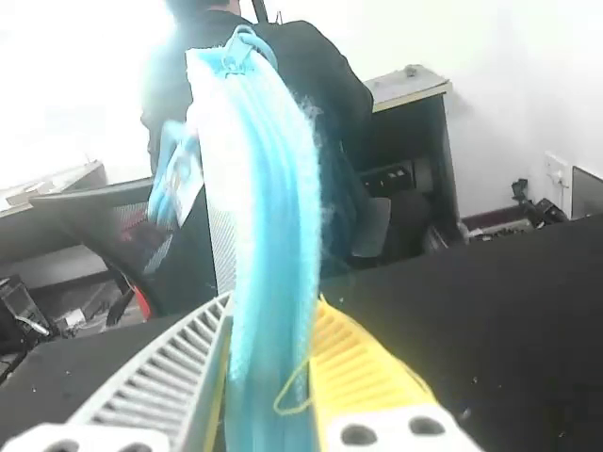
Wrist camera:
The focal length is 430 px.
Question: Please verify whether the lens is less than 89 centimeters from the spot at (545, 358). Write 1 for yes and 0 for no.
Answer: 1

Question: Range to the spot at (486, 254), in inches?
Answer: 21.8 inches.

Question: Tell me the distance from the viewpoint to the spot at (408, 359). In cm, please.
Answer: 42.7 centimeters, roughly.

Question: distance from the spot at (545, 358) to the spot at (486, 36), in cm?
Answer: Best guess: 153.0 centimeters.

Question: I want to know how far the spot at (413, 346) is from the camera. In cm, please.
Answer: I'd estimate 44.2 centimeters.

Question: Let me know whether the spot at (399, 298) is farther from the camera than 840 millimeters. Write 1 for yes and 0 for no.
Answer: 0

